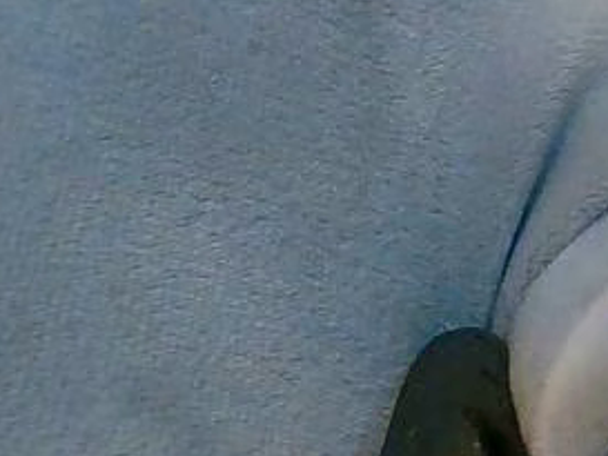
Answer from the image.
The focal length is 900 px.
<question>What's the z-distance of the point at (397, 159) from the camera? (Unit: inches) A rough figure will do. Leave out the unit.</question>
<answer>4</answer>
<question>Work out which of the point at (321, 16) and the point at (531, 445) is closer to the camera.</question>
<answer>point at (531, 445)</answer>
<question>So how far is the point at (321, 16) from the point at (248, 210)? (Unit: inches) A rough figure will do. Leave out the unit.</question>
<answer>1</answer>
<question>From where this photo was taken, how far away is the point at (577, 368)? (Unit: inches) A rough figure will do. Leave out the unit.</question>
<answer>3</answer>
